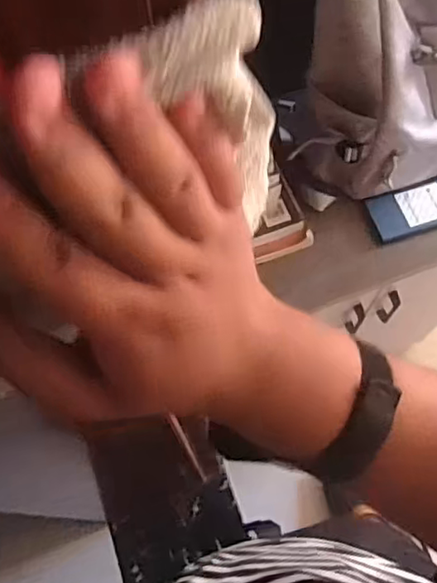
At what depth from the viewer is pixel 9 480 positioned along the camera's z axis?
1.578 m

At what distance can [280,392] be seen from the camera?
281 millimetres

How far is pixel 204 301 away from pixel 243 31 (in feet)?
0.343

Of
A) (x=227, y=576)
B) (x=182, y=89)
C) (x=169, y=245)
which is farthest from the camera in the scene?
(x=227, y=576)

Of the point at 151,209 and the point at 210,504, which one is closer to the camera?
the point at 151,209

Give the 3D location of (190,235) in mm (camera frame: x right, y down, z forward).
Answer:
(-10, -21, 219)

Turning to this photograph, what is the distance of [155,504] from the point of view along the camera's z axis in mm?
1611

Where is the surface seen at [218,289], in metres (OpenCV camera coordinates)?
(0.000, -0.001, 0.246)

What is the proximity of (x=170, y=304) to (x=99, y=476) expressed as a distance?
1.525 metres

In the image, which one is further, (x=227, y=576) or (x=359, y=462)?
(x=227, y=576)

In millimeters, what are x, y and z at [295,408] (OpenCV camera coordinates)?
(36, 53, 284)

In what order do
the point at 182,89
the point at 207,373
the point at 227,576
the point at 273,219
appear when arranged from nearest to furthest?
the point at 182,89, the point at 207,373, the point at 227,576, the point at 273,219

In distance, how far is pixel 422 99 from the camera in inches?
28.71

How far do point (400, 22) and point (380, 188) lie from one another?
255 mm

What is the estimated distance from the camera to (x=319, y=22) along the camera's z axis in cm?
66.2

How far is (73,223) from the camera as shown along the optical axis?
0.612 ft

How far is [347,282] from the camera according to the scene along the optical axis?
866 mm

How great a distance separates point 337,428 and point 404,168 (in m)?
0.586

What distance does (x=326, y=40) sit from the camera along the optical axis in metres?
0.671

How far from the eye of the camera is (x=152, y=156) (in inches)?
7.19

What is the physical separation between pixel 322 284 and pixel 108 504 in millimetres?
1018

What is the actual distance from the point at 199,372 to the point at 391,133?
0.573 m

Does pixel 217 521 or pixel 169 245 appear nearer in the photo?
pixel 169 245
